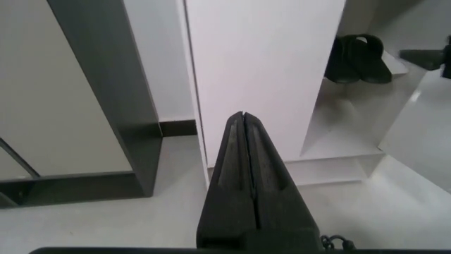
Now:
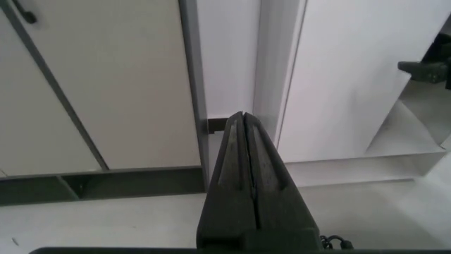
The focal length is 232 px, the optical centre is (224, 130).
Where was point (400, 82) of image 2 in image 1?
[314, 84]
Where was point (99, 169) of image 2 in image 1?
[29, 176]
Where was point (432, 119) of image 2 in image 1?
[373, 120]
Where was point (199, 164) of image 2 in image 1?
[130, 169]
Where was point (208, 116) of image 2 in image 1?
[159, 119]
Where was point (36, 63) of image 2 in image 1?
out of view
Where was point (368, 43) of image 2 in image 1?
[267, 46]
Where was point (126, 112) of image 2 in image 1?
[39, 119]
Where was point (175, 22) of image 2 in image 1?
[59, 29]
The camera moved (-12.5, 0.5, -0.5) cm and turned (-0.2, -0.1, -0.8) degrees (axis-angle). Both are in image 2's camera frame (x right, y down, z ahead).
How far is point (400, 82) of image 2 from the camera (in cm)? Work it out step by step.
Same point in image 1: (314, 84)
Lens distortion: small
With the camera's turn undone = (314, 84) rotated by (0.2, 0.1, 0.8) degrees = (315, 84)
Disparity in x = 315 - 400 = -85 px
Pixels from centre = 315 - 224 = 91 px
Depth = (focal length * move right - pixels from centre * move ahead) / disparity = (232 * (-12.5) - 91 * (-0.5)) / (-85) = (-2900 - (-45.5)) / (-85) = -2854.5 / (-85) = 33.6 cm
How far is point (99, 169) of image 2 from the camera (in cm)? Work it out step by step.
Same point in image 1: (29, 176)
Lens distortion: small
With the camera's turn undone = (29, 176) rotated by (0.2, 0.1, 0.8) degrees = (29, 172)
Disparity in x = 29 - 99 = -70 px
Pixels from centre = 29 - 224 = -195 px
Depth = (focal length * move right - pixels from centre * move ahead) / disparity = (232 * (-12.5) - (-195) * (-0.5)) / (-70) = (-2900 - 97.5) / (-70) = -2997.5 / (-70) = 42.8 cm
